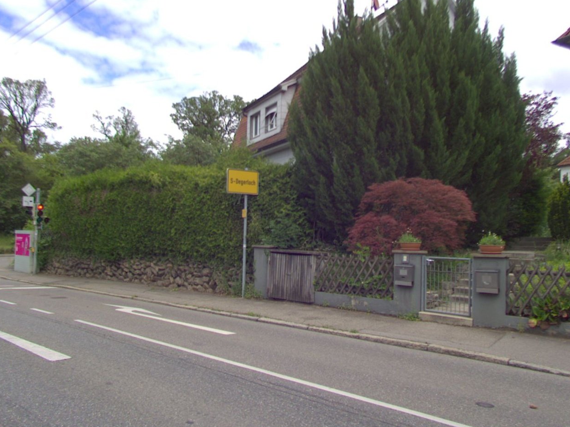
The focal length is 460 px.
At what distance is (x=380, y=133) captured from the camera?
11.6 metres

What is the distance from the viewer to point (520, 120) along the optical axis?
13.5 metres

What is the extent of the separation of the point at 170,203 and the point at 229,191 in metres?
2.90

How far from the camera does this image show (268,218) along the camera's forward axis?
39.7ft

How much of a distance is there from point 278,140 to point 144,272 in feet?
24.9

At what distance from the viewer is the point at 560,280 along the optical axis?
9.21 m

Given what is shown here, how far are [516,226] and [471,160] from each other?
12.9ft

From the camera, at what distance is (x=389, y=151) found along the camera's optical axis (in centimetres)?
1152

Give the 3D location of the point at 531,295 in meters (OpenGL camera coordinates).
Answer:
(4.12, -1.34, -7.87)

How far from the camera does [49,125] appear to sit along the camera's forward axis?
2596 inches

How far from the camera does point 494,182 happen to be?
12.9 m

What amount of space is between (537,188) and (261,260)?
10.1 metres

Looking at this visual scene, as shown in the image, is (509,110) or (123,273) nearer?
(509,110)

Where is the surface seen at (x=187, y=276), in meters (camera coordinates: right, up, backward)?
(-2.97, -1.87, -13.73)

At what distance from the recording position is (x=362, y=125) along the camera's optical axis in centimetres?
1088

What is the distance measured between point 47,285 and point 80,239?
2.32 meters

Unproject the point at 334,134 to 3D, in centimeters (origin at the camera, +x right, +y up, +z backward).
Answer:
(116, 183, -1101)

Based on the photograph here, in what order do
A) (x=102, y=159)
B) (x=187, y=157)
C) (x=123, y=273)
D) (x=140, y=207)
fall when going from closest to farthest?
1. (x=140, y=207)
2. (x=123, y=273)
3. (x=102, y=159)
4. (x=187, y=157)

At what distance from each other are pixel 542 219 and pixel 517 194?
1.40 meters

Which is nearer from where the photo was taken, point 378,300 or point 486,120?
point 378,300

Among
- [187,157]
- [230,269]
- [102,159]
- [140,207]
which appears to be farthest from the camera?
[187,157]

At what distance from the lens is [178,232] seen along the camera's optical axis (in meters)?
13.6

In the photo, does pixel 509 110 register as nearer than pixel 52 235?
Yes
